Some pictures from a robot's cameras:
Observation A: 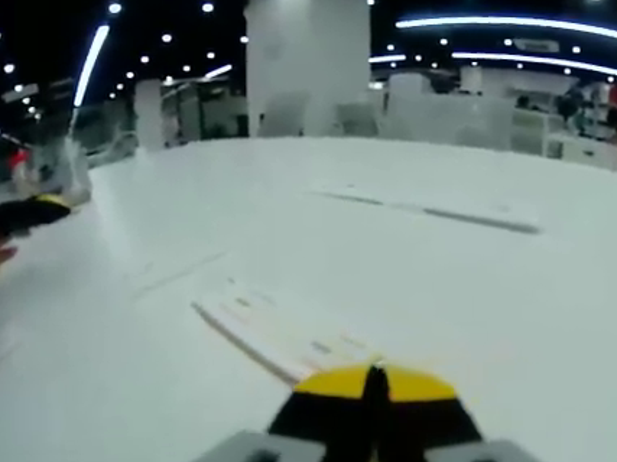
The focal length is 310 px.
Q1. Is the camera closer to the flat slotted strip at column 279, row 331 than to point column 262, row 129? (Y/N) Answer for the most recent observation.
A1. Y.

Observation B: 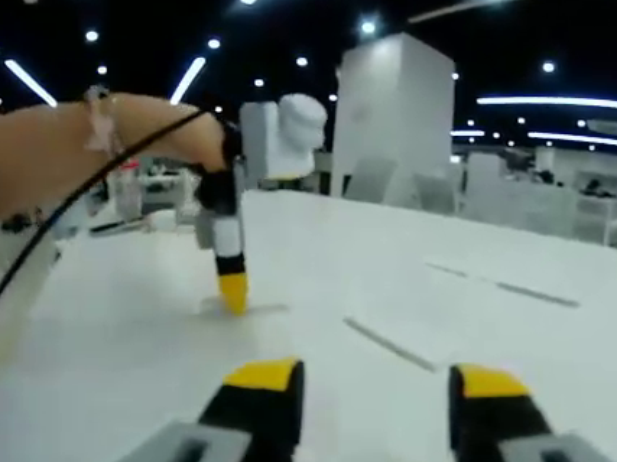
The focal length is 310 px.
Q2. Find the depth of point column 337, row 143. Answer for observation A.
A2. The distance from the camera to point column 337, row 143 comes out to 94.7 cm.

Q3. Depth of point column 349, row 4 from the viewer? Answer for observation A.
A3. Point column 349, row 4 sits 274.3 cm from the camera.

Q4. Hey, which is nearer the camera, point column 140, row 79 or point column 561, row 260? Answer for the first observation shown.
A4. Measured from the camera, the closer of point column 140, row 79 and point column 561, row 260 is point column 561, row 260.

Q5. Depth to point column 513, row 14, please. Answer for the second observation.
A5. The camera is separated from point column 513, row 14 by 209.6 cm.

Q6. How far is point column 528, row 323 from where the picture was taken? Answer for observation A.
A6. The camera is separated from point column 528, row 323 by 13.2 cm.

